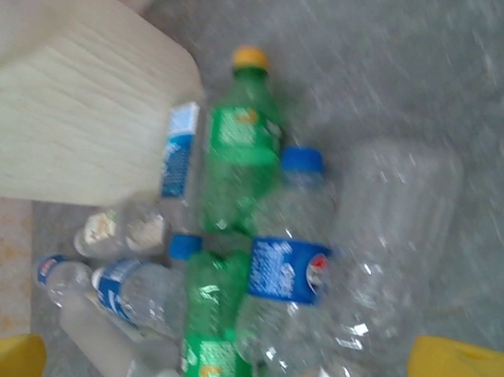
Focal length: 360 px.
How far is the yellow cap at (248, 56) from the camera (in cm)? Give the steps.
Real size ≈ 2.9 cm
Edge pixels: (234, 56), (267, 58)
Size in pixels = √((267 − 234)² + (58 − 56)²) = 33 px
Depth = focal length × real size / size in pixels = 360 × 2.9 / 33 = 31.6 cm
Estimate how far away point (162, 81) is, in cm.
35.6
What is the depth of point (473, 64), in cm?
22.6
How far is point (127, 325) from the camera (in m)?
0.382
